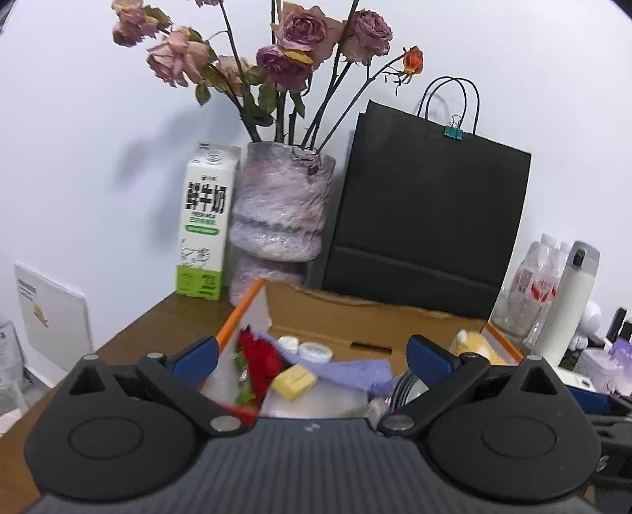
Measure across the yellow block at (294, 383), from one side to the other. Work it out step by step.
True size ≈ 2.4 cm
Edges: (282, 371), (304, 393)
Size in the image = √((304 − 282)² + (393 − 371)²) = 31 px
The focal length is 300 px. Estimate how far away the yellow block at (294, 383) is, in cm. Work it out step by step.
Distance = focal length × true size ÷ size in the image = 300 × 2.4 ÷ 31 = 23.2 cm
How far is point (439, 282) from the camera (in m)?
0.38
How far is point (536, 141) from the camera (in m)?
0.41
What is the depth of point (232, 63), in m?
0.33
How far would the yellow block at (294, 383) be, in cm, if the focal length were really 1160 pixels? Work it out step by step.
Distance = focal length × true size ÷ size in the image = 1160 × 2.4 ÷ 31 = 89.8 cm
